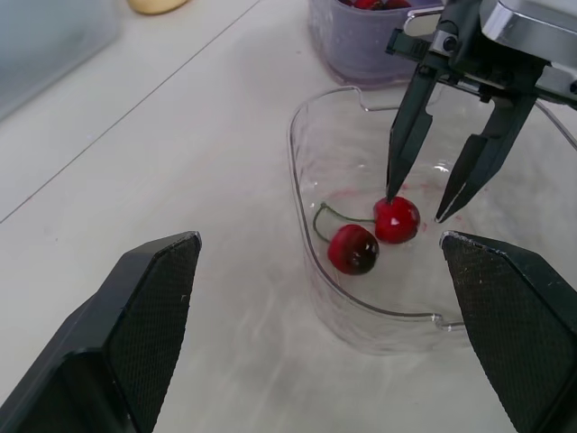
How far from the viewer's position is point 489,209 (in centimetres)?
25.0

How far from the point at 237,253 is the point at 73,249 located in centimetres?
11.4

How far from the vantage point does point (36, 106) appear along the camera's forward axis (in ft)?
1.10

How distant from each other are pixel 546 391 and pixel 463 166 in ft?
0.45

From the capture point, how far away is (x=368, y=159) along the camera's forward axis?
0.909 ft

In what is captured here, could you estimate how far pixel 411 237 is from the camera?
0.756ft

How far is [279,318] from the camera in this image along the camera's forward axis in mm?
210

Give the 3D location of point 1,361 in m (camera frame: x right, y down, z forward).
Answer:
(-0.161, 0.081, 0.196)

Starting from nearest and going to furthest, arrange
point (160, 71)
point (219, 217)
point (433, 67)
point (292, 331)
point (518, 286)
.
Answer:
point (518, 286), point (433, 67), point (292, 331), point (219, 217), point (160, 71)

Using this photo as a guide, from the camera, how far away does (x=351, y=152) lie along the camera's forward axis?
0.925ft

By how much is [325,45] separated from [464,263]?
29.2 centimetres

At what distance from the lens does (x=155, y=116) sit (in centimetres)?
32.2

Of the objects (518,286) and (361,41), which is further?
(361,41)

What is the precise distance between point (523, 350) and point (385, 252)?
16.6 centimetres

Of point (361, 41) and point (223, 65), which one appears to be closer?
point (361, 41)

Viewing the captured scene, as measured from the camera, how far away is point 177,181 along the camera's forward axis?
274 mm

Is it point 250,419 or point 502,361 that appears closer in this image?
point 502,361

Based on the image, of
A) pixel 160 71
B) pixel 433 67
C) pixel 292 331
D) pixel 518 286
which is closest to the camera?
pixel 518 286

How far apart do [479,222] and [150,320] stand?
0.24 m

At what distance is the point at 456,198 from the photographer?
180mm

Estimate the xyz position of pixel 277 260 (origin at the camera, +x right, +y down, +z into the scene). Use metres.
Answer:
(-0.008, 0.028, 0.232)

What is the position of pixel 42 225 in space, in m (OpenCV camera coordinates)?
(-0.179, 0.006, 0.254)

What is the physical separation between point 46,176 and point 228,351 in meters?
0.21
